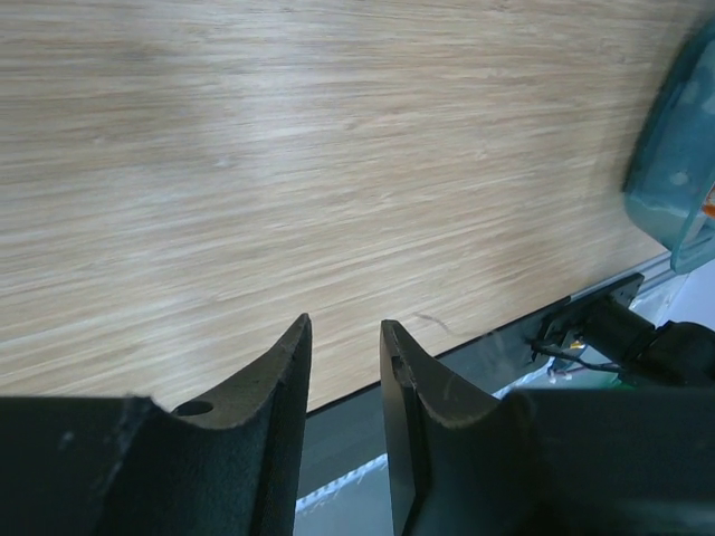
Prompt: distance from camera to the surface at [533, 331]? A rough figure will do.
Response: 484 millimeters

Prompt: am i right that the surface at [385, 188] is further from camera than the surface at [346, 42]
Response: yep

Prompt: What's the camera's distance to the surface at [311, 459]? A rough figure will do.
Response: 368 millimeters

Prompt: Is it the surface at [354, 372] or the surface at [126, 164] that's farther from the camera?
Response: the surface at [354, 372]

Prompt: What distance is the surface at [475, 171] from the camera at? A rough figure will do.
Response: 293 millimeters

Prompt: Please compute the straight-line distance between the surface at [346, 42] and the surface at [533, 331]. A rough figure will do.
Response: 389 millimeters

